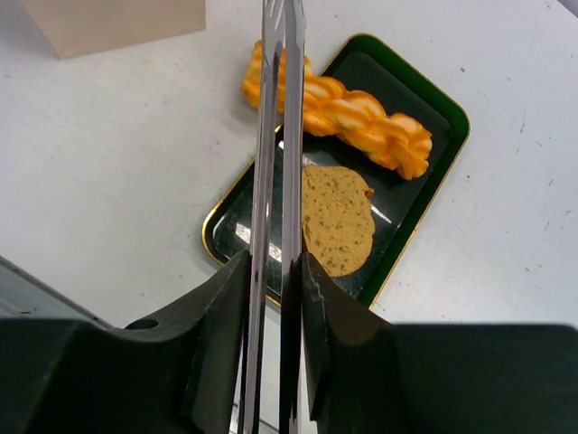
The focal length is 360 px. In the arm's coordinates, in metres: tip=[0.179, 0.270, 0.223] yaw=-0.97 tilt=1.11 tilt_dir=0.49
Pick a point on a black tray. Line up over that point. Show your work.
Black tray: at (366, 65)
Spot straight below the gripper: (274, 261)
Error right in the picture ≈ 0.143 m
Error up in the picture ≈ 0.258 m
Picture right, in the arm's axes = (cos(yaw), sin(yaw)) = (cos(-0.97), sin(-0.97)) = (0.565, -0.825)
Picture up, in the arm's axes = (-sin(yaw), cos(yaw)) = (0.825, 0.565)
Move = error right × picture right + error up × picture up = 0.143 × (0.565, -0.825) + 0.258 × (0.825, 0.565) = (0.294, 0.028) m
Target = tip + move = (0.179, 0.270) + (0.294, 0.028) = (0.473, 0.298) m
Distance to move = √(0.294² + 0.028²) = 0.295 m
Lined up before moving (within 0.02 m)? 0.295 ≥ 0.02, so no
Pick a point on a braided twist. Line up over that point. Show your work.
Braided twist: at (394, 140)
Spot straight below the gripper: (274, 261)
Error right in the picture ≈ 0.158 m
Error up in the picture ≈ 0.150 m
Picture right, in the arm's axes = (cos(yaw), sin(yaw)) = (cos(-0.97), sin(-0.97)) = (0.565, -0.825)
Picture up, in the arm's axes = (-sin(yaw), cos(yaw)) = (0.825, 0.565)
Move = error right × picture right + error up × picture up = 0.158 × (0.565, -0.825) + 0.150 × (0.825, 0.565) = (0.213, -0.046) m
Target = tip + move = (0.179, 0.270) + (0.213, -0.046) = (0.392, 0.224) m
Distance to move = √(0.213² + (-0.046)²) = 0.218 m
Lined up before moving (within 0.02 m)? 0.218 ≥ 0.02, so no
